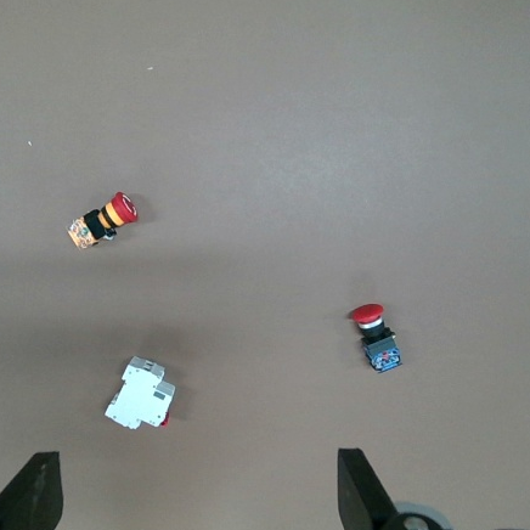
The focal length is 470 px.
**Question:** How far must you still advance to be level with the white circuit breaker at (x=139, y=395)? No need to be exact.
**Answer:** 0.39 m

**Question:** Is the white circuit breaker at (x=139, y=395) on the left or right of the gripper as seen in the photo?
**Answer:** left

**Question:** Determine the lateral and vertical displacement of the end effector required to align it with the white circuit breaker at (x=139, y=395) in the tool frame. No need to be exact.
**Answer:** 0.10 m to the left; 0.12 m down

